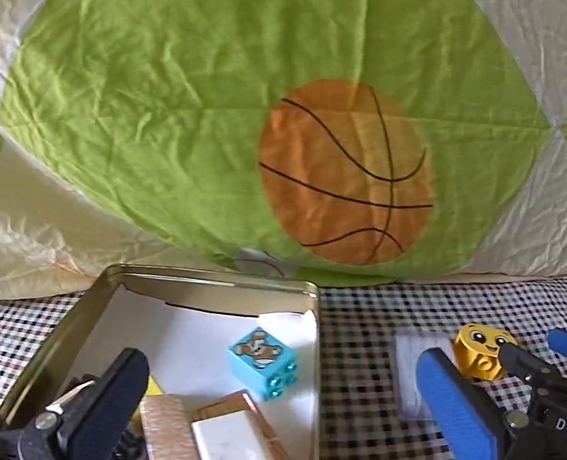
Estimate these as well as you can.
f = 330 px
Query: I want to know how far the point at (215, 313) is from the camera. (Unit: mm) A rough figure will do. Number only.
Result: 284
Query: I want to know how far the point at (28, 279) is from the camera. (Unit: mm) A rough figure will do. Number only.
Result: 270
Query: I want to know how far the point at (66, 42) is from the camera. (Unit: mm) A rough figure will do. Number only.
Result: 166
Query: I want to know how far the point at (312, 215) is from the camera. (Unit: mm) A rough figure will do. Number only.
Result: 254
Query: I want to know how far the point at (63, 255) is from the camera. (Unit: mm) A rough figure will do. Number only.
Result: 265
Query: I want to know how far the point at (547, 371) is from the camera. (Unit: mm) A rough figure will do. Number only.
Result: 126
